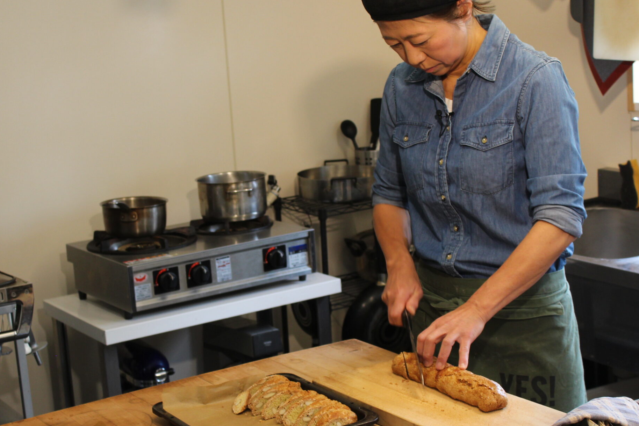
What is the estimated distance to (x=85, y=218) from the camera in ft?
9.80

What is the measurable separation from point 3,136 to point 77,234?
445 mm

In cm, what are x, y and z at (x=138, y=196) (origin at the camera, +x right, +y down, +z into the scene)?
(-68, -6, 300)

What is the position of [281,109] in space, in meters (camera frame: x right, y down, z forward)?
(-0.16, -0.44, 3.43)

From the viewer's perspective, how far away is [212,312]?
257 cm

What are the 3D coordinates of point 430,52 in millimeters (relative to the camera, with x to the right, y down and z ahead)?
(216, -314, 1607)

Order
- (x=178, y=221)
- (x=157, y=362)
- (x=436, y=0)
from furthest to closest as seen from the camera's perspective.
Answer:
(x=178, y=221)
(x=157, y=362)
(x=436, y=0)

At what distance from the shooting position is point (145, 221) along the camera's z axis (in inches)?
102

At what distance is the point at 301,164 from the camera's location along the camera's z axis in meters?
3.51

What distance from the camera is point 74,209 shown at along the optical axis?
296 centimetres

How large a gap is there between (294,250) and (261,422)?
140 centimetres

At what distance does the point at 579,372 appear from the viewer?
5.62 feet

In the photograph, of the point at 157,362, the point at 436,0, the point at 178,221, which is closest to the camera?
the point at 436,0

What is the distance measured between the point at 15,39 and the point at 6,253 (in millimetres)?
758

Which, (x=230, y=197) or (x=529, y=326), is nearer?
(x=529, y=326)

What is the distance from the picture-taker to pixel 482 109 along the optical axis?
1.65m

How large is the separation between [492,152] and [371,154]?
5.94 ft

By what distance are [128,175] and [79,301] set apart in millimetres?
579

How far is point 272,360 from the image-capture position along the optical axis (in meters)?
1.69

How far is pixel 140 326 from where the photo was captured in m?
2.43

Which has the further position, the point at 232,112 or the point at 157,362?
the point at 232,112

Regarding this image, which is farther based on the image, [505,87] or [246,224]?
[246,224]

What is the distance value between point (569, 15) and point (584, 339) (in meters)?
1.33
